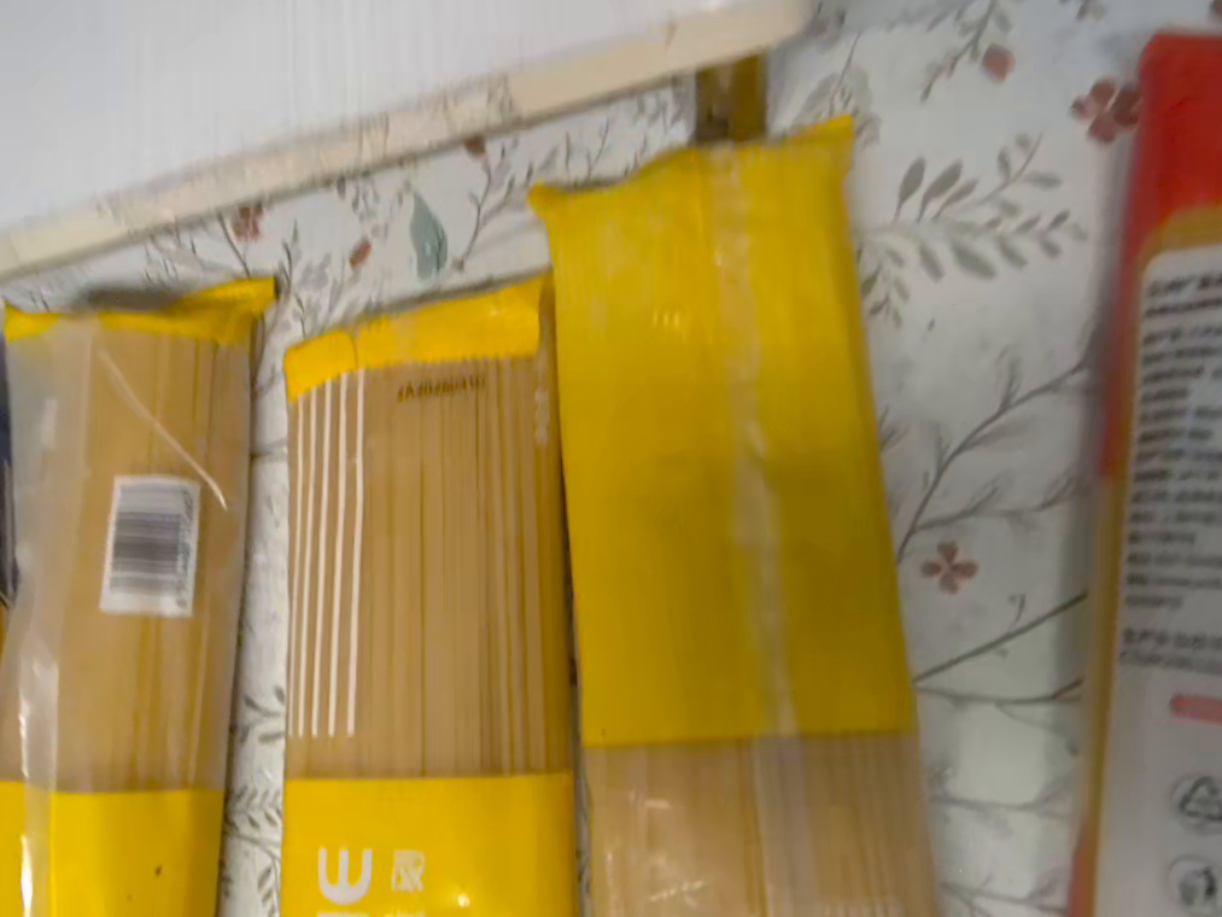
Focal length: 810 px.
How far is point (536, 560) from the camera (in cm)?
22.0
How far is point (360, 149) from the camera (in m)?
0.208
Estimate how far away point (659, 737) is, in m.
0.194
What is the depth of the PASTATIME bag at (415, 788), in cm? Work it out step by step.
True span ≈ 7.7 cm
Endpoints: (286, 794), (570, 783)
Span in pixels = √((570 − 286)² + (794 − 783)²) = 284 px
Depth = focal length × true span ÷ span in pixels = 810 × 7.7 ÷ 284 = 22.0 cm
